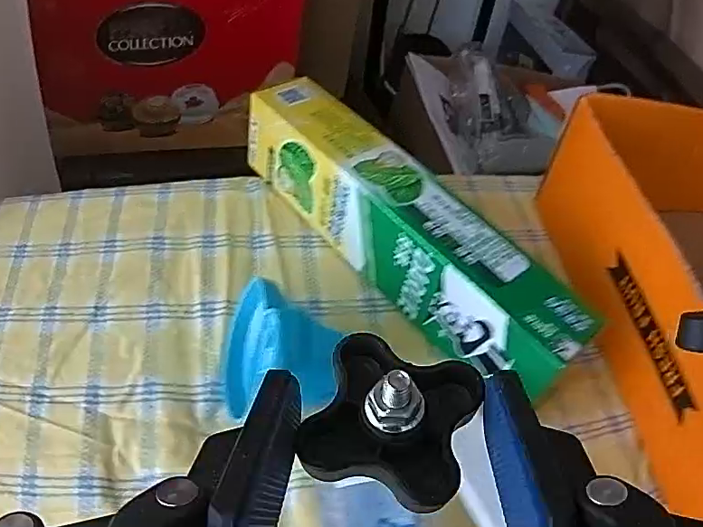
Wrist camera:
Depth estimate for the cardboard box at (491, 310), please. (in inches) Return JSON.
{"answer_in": 9.6}
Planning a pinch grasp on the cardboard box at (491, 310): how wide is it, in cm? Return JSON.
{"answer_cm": 6.3}
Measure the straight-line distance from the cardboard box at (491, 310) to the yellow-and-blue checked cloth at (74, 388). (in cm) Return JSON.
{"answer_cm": 20.0}
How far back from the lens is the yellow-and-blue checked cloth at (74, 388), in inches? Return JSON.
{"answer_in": 9.1}
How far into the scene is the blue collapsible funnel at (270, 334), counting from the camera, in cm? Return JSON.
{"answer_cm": 21.7}
